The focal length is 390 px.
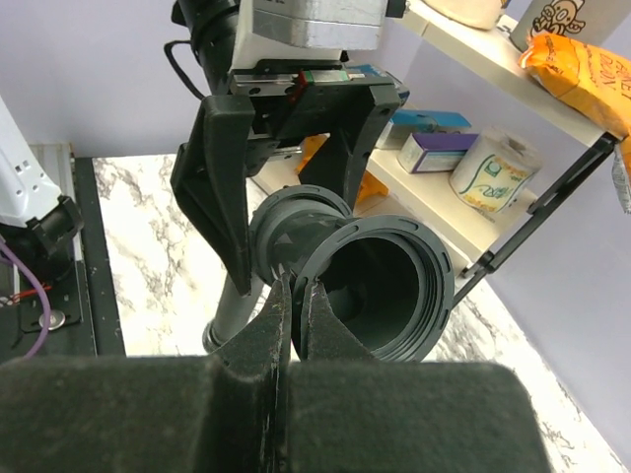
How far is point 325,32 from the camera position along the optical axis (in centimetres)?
14.1

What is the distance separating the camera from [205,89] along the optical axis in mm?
762

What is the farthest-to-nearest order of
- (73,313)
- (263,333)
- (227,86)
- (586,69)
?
(73,313), (586,69), (227,86), (263,333)

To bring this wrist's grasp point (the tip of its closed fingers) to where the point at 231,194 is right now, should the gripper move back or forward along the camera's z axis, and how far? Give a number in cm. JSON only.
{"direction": "forward", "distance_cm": 5.3}

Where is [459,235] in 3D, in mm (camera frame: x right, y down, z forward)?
(198, -5, 540)

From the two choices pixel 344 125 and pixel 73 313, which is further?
pixel 73 313

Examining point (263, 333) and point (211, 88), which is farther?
point (211, 88)

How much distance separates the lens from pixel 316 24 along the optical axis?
137 millimetres

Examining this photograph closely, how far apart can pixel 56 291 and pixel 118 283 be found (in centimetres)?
8.2

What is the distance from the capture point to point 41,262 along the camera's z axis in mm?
518

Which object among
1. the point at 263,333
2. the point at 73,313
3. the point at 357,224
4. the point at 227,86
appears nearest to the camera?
the point at 263,333

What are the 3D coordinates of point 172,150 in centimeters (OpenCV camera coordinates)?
(-31.8, -19.2, 84.0)

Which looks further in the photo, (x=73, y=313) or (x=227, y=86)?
(x=73, y=313)

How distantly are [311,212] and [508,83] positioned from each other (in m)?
0.336

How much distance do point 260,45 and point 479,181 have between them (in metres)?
0.478

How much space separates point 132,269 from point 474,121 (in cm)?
72.3

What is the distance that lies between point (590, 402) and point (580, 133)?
21.74 inches

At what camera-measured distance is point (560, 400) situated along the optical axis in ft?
2.299

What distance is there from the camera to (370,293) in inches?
7.00

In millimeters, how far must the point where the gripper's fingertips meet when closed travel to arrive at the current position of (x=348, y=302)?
38

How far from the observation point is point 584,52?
41.4cm

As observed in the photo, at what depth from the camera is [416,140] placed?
0.580 metres

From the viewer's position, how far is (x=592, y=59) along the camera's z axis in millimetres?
411

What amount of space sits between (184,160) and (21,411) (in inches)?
7.67

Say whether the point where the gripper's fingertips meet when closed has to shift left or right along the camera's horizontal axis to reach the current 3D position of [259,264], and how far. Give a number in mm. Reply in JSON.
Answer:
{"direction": "left", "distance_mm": 27}

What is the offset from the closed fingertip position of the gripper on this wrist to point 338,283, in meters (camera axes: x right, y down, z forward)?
(0.016, 0.001, 0.031)

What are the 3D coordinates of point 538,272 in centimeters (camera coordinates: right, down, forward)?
(43.0, 6.6, 74.9)
